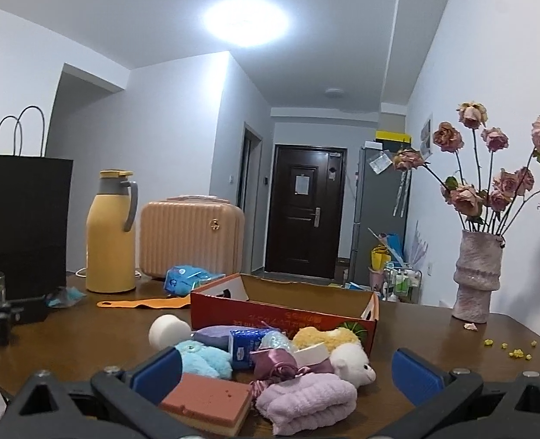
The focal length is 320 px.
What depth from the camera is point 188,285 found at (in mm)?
771

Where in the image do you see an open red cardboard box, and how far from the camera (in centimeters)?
(283, 309), 50.5 centimeters

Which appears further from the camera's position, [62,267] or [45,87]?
[45,87]

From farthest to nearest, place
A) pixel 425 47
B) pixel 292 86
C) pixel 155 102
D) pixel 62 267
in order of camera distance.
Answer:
pixel 292 86 > pixel 155 102 > pixel 425 47 > pixel 62 267

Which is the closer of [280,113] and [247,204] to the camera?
[247,204]

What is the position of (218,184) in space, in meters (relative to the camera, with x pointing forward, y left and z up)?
(3.429, 0.551, 0.379)

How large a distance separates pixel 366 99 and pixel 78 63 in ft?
12.14

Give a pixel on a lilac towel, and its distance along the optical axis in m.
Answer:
(309, 400), 0.279 m

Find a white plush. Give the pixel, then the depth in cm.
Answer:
(352, 363), 37.0 cm

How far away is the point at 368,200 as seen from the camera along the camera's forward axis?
3.30 meters

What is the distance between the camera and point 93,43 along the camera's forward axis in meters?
2.76

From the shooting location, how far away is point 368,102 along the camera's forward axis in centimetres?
430.2

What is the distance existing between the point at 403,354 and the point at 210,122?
336.3cm

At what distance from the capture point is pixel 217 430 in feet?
0.83

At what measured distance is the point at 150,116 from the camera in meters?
3.40

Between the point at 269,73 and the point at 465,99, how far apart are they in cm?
284.6

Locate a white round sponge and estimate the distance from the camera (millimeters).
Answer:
[168,330], 422 millimeters

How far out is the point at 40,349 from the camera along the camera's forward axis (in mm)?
381

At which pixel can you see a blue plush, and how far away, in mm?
(205, 359), 376 mm

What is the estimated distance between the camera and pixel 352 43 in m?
2.83

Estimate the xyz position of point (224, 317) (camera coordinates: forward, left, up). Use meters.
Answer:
(0.539, 0.081, -0.168)

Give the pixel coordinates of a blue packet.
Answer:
[246, 346]

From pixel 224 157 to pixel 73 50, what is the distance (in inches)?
85.82
